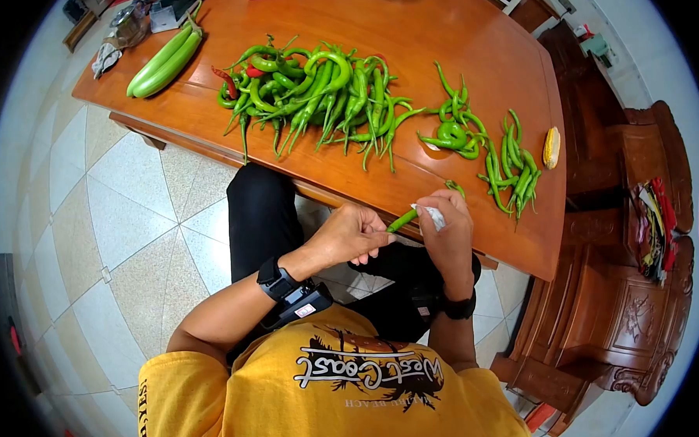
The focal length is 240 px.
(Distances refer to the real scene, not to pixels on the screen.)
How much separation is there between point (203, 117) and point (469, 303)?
484 mm

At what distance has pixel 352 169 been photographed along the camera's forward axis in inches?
13.20

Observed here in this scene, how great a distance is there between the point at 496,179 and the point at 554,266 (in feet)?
1.013

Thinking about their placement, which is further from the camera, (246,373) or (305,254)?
(305,254)

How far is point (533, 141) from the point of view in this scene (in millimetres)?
444

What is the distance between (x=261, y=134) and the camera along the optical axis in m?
0.314

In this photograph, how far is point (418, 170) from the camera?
354mm

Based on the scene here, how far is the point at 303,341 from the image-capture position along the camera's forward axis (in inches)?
8.45

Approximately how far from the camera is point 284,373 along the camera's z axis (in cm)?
17.4

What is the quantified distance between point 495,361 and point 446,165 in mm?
1317

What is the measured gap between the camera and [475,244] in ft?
1.235

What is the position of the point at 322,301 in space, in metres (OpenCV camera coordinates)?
(-0.034, 0.103, 0.283)

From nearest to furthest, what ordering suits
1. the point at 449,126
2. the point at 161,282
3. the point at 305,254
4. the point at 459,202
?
1. the point at 305,254
2. the point at 459,202
3. the point at 449,126
4. the point at 161,282

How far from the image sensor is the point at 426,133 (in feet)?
1.190

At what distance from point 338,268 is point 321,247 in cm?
63.8

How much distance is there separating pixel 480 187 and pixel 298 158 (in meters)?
0.313

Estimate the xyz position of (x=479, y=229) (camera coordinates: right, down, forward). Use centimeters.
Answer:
(22.8, 2.1, 37.8)

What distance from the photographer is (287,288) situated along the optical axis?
25.6 centimetres

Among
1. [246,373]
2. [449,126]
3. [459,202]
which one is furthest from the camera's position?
[449,126]

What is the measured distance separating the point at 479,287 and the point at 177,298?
136.3cm

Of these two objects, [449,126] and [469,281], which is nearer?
[469,281]

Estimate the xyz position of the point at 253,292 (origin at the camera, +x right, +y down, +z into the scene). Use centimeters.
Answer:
(-11.0, 8.4, 25.1)

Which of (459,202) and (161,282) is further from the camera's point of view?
(161,282)
